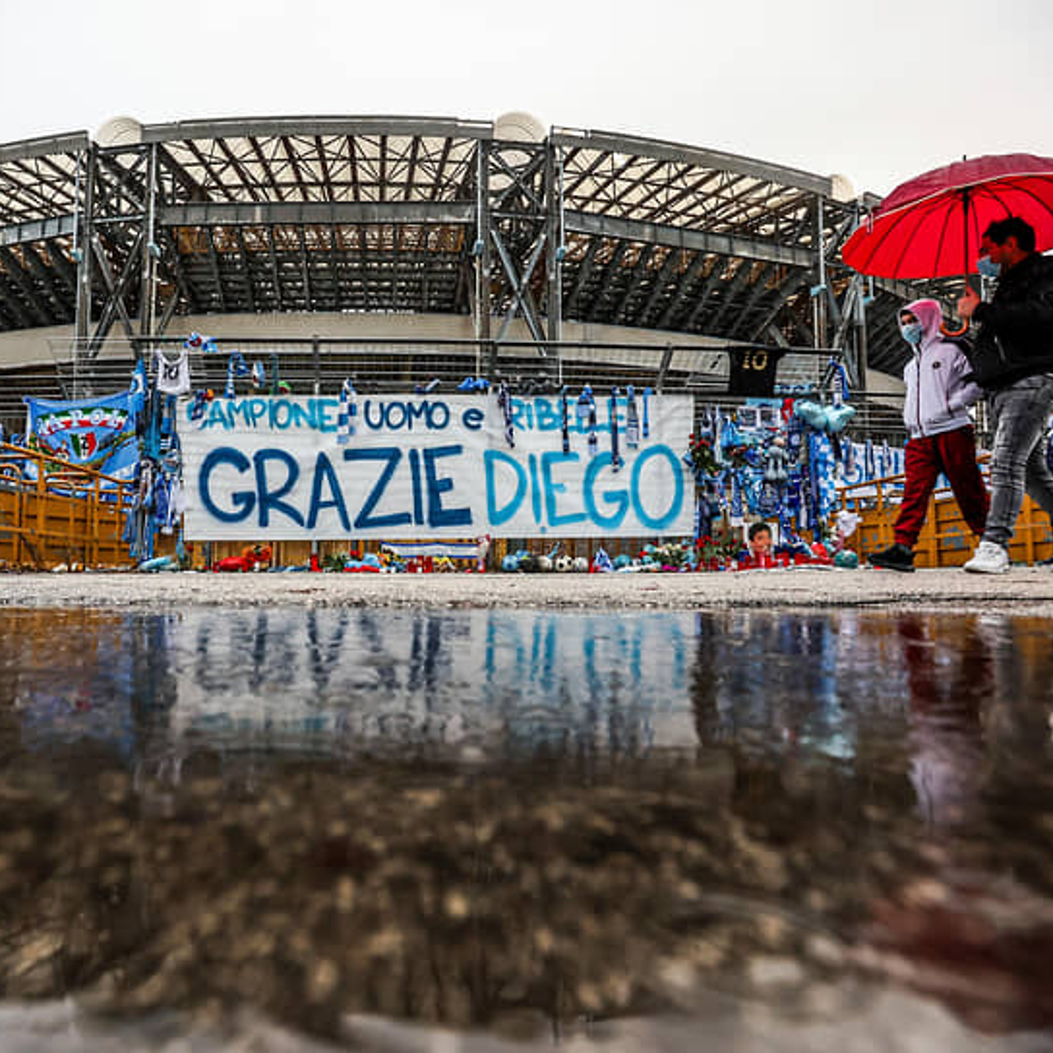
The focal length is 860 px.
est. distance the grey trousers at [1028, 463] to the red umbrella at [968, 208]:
1.32 m
